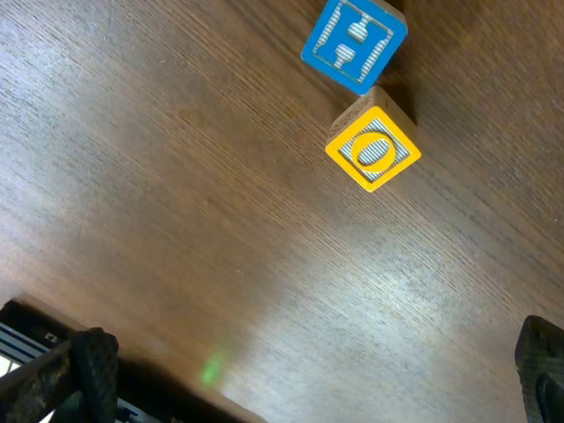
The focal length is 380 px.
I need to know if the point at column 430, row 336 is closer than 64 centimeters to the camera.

Yes.

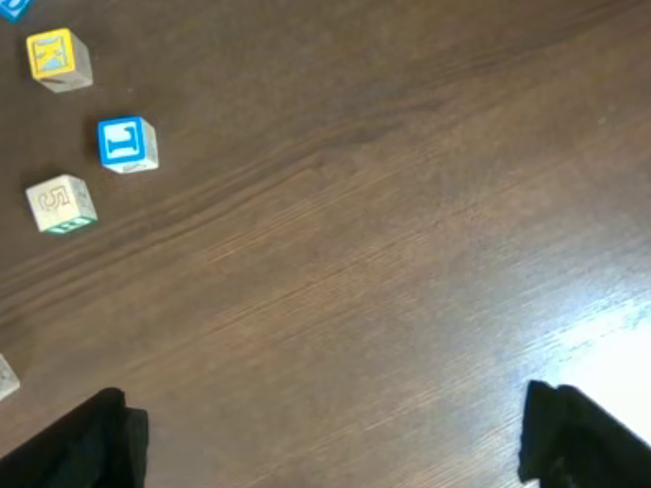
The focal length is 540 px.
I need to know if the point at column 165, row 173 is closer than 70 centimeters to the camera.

Yes.

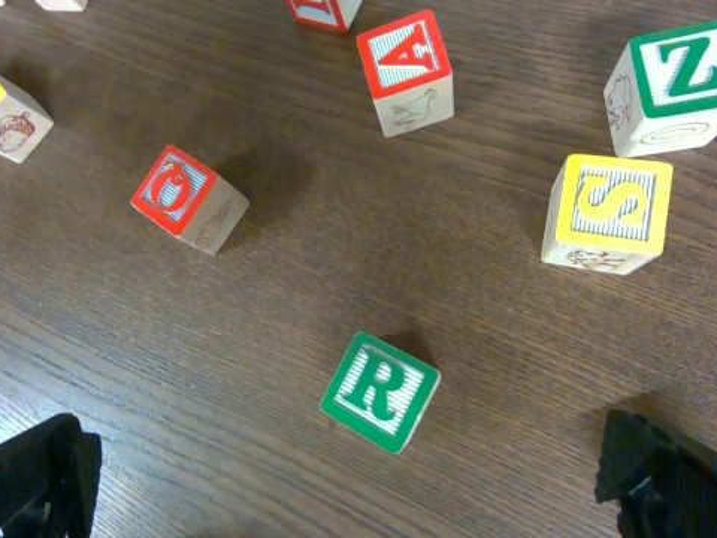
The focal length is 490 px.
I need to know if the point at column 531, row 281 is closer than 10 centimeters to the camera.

No.

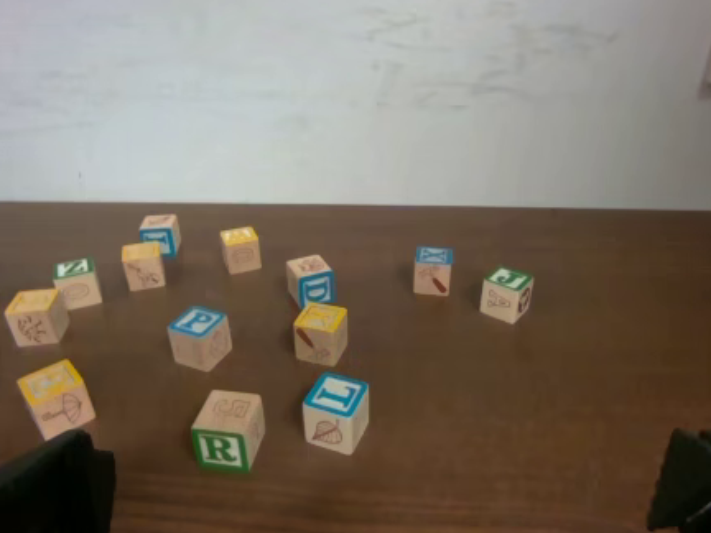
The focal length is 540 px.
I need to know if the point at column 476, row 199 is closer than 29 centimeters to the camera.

No.

